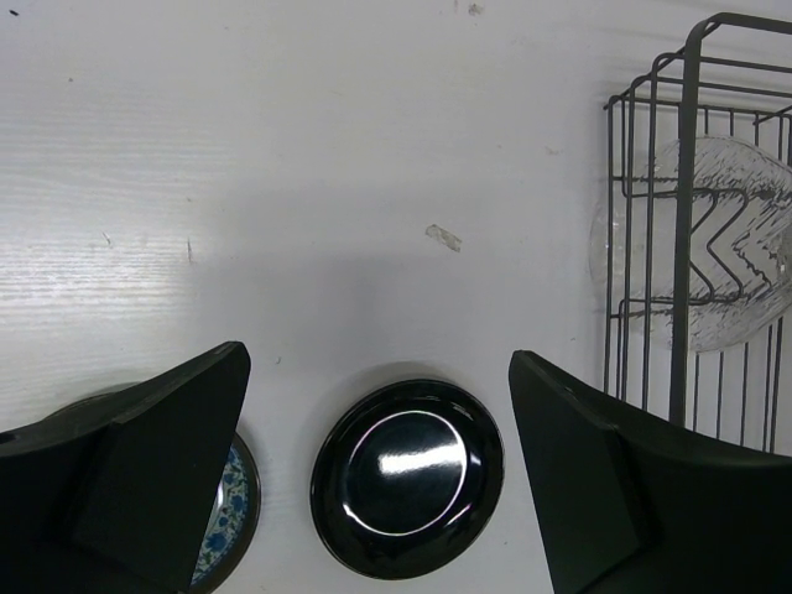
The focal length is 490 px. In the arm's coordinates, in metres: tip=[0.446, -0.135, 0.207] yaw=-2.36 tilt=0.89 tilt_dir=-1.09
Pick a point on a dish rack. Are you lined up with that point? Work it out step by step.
Dish rack: at (694, 93)
Going straight down, the gripper lands at: (291, 313)
Gap right in the image: about 0.216 m
Gap up in the image: about 0.132 m
Image right, in the arm's axes = (cos(yaw), sin(yaw)) = (cos(-2.36), sin(-2.36)) = (-0.710, -0.704)
Image up, in the arm's axes = (-sin(yaw), cos(yaw)) = (0.704, -0.710)
Move = gap right * image right + gap up * image up = 0.216 * (-0.710, -0.704) + 0.132 * (0.704, -0.710) = (-0.060, -0.246) m
Goal = tip + move = (0.446, -0.135) + (-0.060, -0.246) = (0.386, -0.381) m
Distance to move = sqrt((-0.060)^2 + (-0.246)^2) = 0.253 m
Lined up (within 0.02 m)? 0.253 >= 0.02, so no
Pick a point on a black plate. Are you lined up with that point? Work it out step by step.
Black plate: at (408, 479)
Going straight down, the gripper lands at: (291, 313)
Gap right in the image: about 0.085 m
Gap up in the image: about -0.126 m
Image right, in the arm's axes = (cos(yaw), sin(yaw)) = (cos(-2.36), sin(-2.36)) = (-0.710, -0.704)
Image up, in the arm's axes = (-sin(yaw), cos(yaw)) = (0.704, -0.710)
Move = gap right * image right + gap up * image up = 0.085 * (-0.710, -0.704) + (-0.126) * (0.704, -0.710) = (-0.149, 0.030) m
Goal = tip + move = (0.446, -0.135) + (-0.149, 0.030) = (0.297, -0.105) m
Distance to move = sqrt((-0.149)^2 + 0.030^2) = 0.152 m
Lined up (within 0.02 m)? 0.152 >= 0.02, so no
